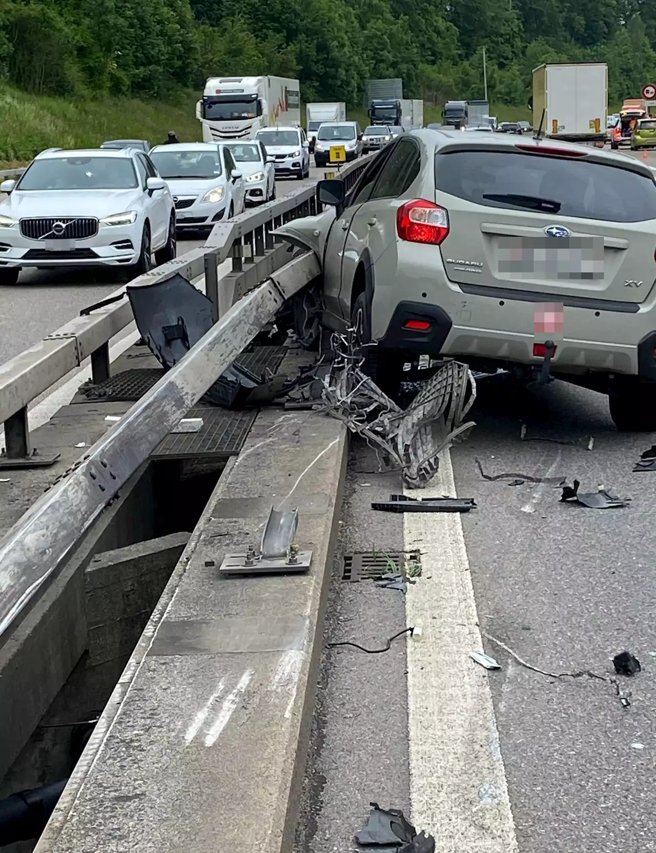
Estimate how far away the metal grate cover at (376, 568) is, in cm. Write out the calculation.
Edges: (342, 567), (421, 564)
True size ~ 32.6 cm
Size in the image = sqrt((421 - 342)**2 + (567 - 564)**2) = 79 px
Focal length ~ 1230 px
Depth = focal length * true size / size in the image = 1230 * 32.6 / 79 = 507.6 cm
